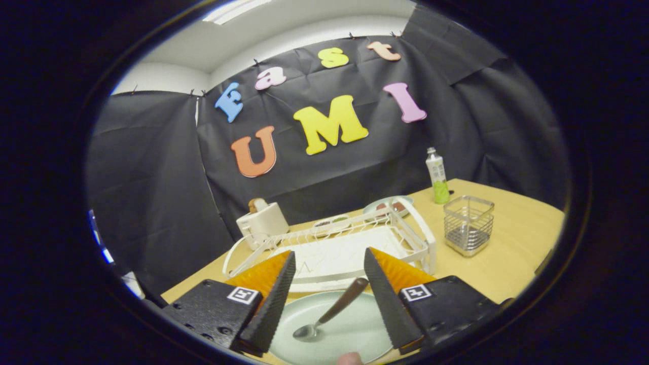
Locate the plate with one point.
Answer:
(355, 329)

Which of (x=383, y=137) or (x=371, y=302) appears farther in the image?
(x=383, y=137)

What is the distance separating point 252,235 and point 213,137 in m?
0.91

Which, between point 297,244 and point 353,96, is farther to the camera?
point 353,96

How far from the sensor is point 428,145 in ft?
2.51

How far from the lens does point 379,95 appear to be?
0.77 m

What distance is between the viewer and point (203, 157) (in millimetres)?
916

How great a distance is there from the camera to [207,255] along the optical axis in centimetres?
73.6

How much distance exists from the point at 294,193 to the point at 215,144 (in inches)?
28.01

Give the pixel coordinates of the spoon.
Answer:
(329, 312)

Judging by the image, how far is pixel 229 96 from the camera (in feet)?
2.80

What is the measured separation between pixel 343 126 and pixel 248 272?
34.53 inches

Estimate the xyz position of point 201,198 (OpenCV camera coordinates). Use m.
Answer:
(-0.864, 0.093, 0.852)

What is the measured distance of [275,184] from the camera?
92.0cm

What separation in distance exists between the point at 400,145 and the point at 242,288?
904mm

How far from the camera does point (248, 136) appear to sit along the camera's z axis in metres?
0.89

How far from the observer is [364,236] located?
0.43 meters

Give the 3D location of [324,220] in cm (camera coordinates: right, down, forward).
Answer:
(-2.2, 17.8, 72.9)

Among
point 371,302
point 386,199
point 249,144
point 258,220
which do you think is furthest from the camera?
point 249,144
